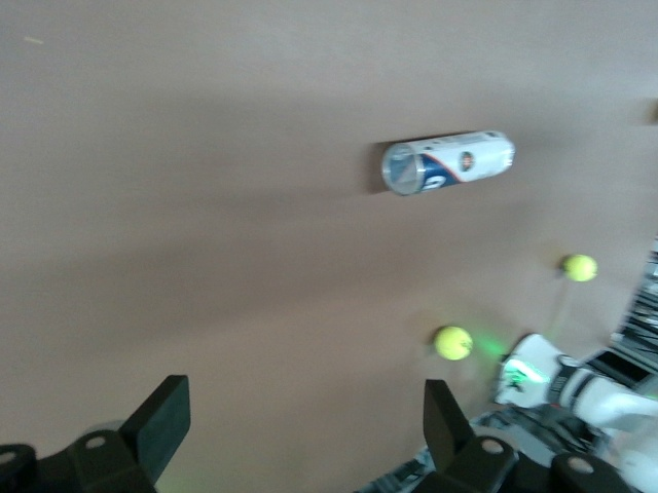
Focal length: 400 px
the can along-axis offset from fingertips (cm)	39.0
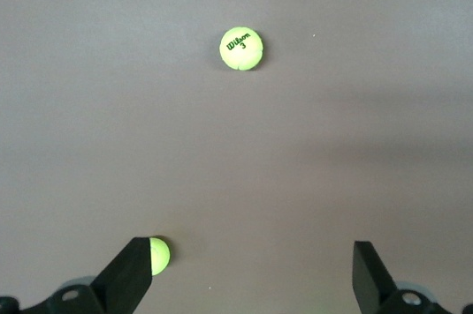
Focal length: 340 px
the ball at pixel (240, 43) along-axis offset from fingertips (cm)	37.8
